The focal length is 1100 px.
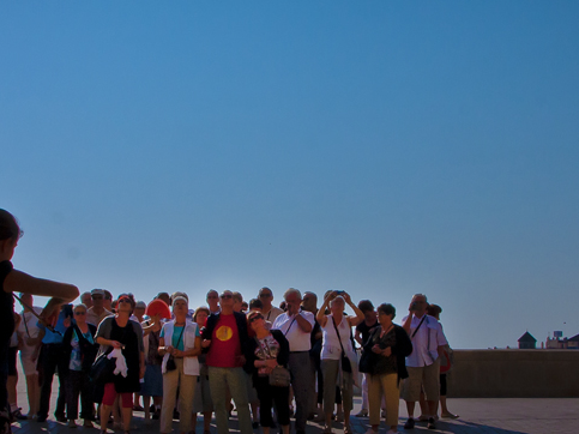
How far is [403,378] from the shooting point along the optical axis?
15541mm

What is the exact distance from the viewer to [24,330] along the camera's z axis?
53.3 feet

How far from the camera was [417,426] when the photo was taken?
16697 millimetres

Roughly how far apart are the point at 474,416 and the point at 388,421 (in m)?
3.97

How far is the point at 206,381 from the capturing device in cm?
1522

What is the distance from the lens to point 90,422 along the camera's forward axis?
16138 mm

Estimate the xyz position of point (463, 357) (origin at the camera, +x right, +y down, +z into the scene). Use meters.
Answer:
(4.00, 3.24, 25.03)

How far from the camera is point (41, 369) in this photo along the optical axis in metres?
16.2

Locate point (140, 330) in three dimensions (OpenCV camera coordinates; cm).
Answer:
(-214, 164, 1578)

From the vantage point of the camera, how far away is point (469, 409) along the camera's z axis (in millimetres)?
20434

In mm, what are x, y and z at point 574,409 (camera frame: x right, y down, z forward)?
(5492, 3701, 20861)

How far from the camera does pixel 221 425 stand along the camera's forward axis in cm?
1378

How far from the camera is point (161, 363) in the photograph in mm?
16309

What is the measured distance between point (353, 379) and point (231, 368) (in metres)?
3.36

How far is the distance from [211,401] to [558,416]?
23.6 feet
